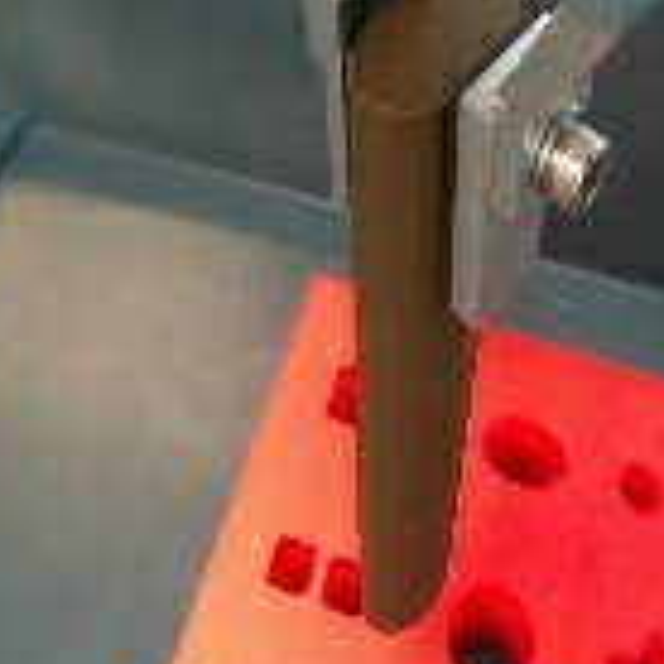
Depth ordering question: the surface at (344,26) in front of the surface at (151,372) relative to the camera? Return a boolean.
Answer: true
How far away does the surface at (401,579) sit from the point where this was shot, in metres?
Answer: 0.203 m
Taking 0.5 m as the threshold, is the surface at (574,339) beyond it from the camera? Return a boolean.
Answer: false
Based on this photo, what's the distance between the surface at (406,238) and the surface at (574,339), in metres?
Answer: 0.322 m
